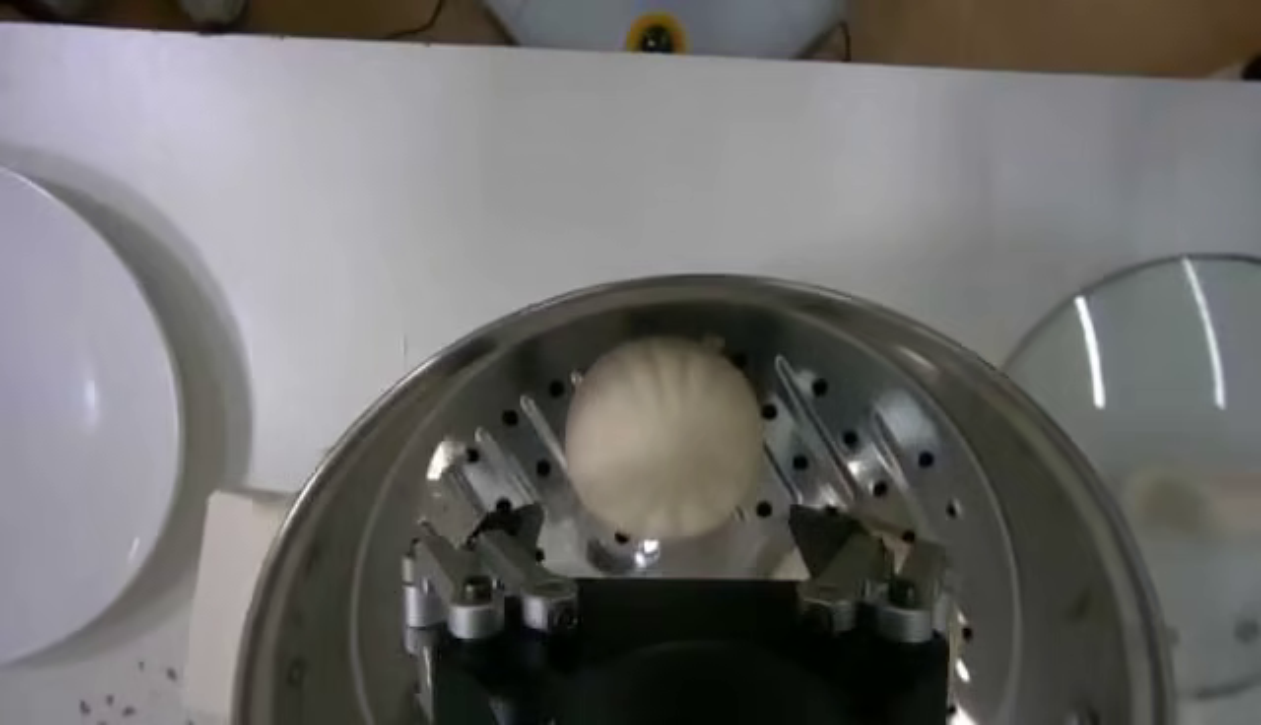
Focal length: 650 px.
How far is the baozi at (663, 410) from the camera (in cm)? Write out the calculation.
True size ≈ 7.4 cm
Edge pixels: (663, 337), (663, 540)
Size in the image = 540 − 337 = 203 px
Distance = focal length × true size ÷ size in the image = 650 × 7.4 ÷ 203 = 23.7 cm
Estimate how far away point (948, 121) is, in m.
0.40
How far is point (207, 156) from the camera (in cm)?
39.6
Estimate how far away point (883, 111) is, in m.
0.40
